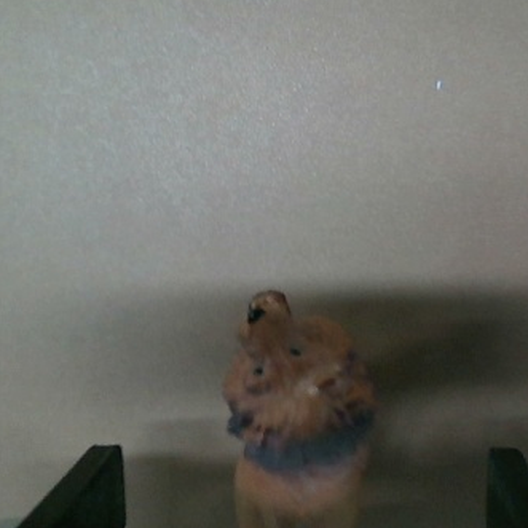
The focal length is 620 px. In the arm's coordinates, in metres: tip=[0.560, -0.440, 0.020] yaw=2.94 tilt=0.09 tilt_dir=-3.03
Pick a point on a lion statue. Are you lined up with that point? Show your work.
Lion statue: pixel (295, 437)
Where the gripper would land: (307, 462)
Gap right in the picture ≈ -0.002 m
Gap up in the picture ≈ 0.020 m
Picture right, in the arm's axes = (cos(yaw), sin(yaw)) = (cos(2.94), sin(2.94)) = (-0.980, 0.200)
Picture up, in the arm's axes = (-sin(yaw), cos(yaw)) = (-0.200, -0.980)
Move = gap right * picture right + gap up * picture up = -0.002 * (-0.980, 0.200) + 0.020 * (-0.200, -0.980) = (-0.002, -0.020) m
New position = tip + move = (0.560, -0.440) + (-0.002, -0.020) = (0.558, -0.460) m
Distance to move = sqrt((-0.002)^2 + (-0.020)^2) = 0.02010 m
Lined up (within 0.02 m)? 0.02010 >= 0.02, so no
